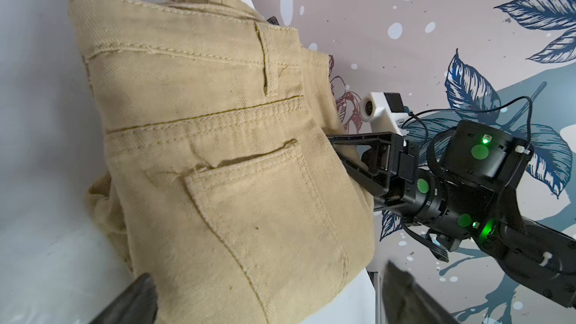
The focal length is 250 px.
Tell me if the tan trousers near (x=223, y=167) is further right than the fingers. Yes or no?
no
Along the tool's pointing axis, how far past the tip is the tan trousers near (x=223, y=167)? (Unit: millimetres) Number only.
64
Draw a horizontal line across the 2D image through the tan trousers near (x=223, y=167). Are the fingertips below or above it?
below
